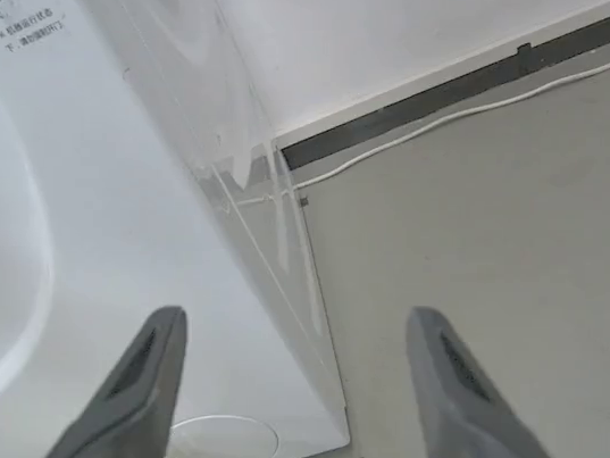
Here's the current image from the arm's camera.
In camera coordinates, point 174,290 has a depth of 0.360 m.
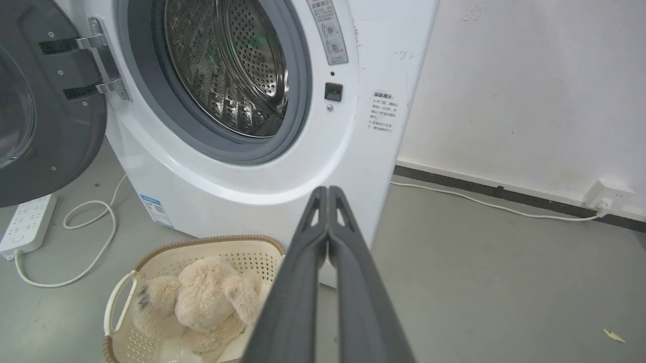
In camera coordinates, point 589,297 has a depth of 0.593 m.
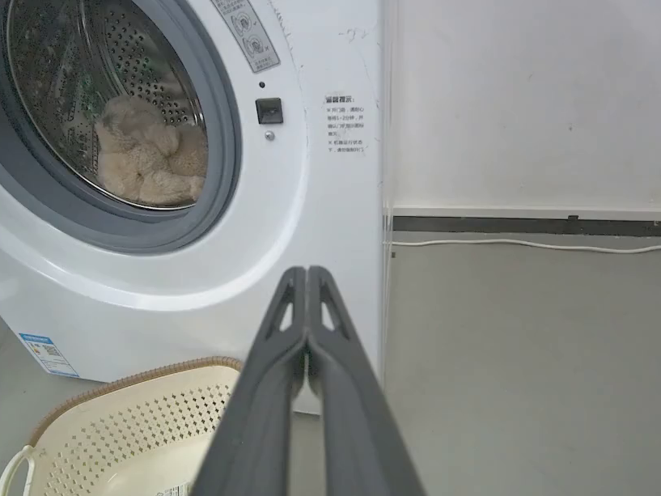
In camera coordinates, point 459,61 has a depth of 0.762 m.
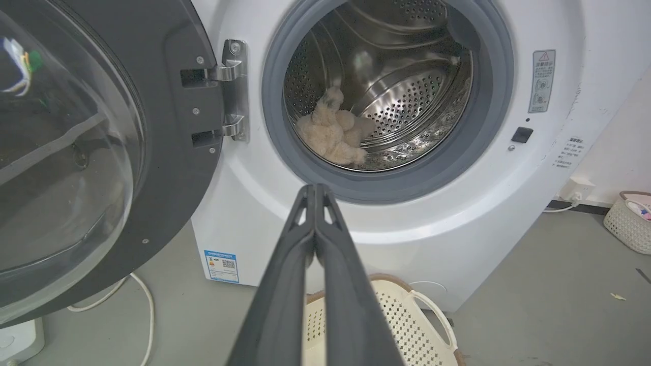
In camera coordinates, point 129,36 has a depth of 0.219 m.
